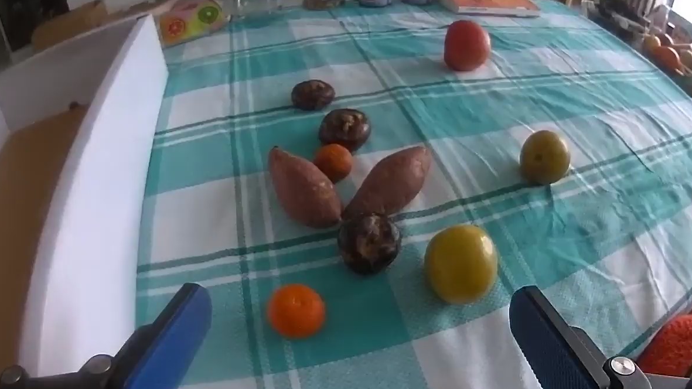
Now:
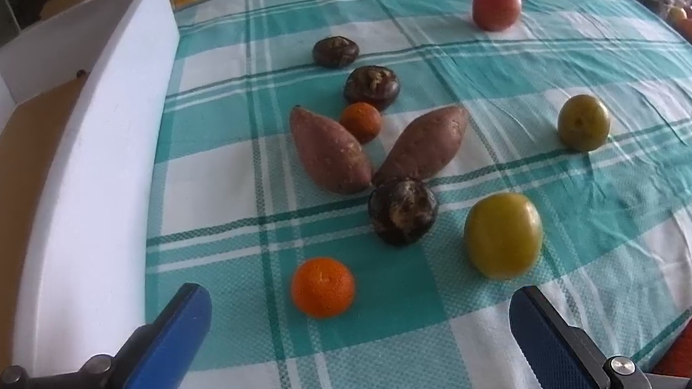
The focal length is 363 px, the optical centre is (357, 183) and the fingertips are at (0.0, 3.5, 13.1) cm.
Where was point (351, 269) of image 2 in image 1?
[321, 295]
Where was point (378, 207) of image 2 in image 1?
[346, 239]
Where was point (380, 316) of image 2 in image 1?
[348, 337]
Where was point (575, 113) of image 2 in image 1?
[535, 149]
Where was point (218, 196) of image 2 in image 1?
[202, 228]
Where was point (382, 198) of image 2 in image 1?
[349, 232]
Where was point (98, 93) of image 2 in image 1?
[95, 127]
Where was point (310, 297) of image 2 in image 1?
[285, 320]
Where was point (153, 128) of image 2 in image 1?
[143, 162]
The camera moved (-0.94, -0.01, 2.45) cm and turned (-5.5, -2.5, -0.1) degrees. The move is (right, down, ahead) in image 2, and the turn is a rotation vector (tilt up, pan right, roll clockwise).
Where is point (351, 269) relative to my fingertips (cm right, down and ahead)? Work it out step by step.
Match in image 1: (321, 295)
Lens distortion: small
Corrected for the turn = (321, 295) rotated by (5.5, 2.5, 0.1) degrees = (337, 257)
Disparity in x = 337 - 351 = -14 px
Pixels from centre = 337 - 357 = -20 px
Depth = (focal length * move right - pixels from centre * move ahead) / disparity = (363 * (-0.94) - (-20) * 2.45) / (-14) = (-341.22 - (-49)) / (-14) = -292.22 / (-14) = 20.9 cm
Right of the camera ~ -0.4 cm
Down from the camera ~ 5.1 cm
From the fingertips = (right, down, depth) - fingertips = (-0.4, 5.1, 20.9) - (0.0, 3.5, 13.1) = (-0.4, 1.6, 7.8) cm
Between the fingers? no
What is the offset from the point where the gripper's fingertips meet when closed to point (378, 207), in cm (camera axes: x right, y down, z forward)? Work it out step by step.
Match in image 1: (346, 239)
Lens distortion: small
Corrected for the turn = (346, 239) rotated by (5.5, 2.5, 0.1) degrees = (362, 204)
Disparity in x = 362 - 378 = -16 px
Pixels from centre = 362 - 357 = 5 px
Depth = (focal length * move right - pixels from centre * move ahead) / disparity = (363 * (-0.94) - 5 * 2.45) / (-16) = (-341.22 - 12.25) / (-16) = -353.47 / (-16) = 22.1 cm
Right of the camera = (x - centre x) * depth / focal length = (378 - 357) * 22.1 / 363 = 1.3 cm
Down from the camera = (y - centre y) * depth / focal length = (207 - 183) * 22.1 / 363 = 1.5 cm
From the fingertips = (right, down, depth) - fingertips = (1.3, 1.5, 22.1) - (0.0, 3.5, 13.1) = (1.3, -2.0, 9.0) cm
Between the fingers? no
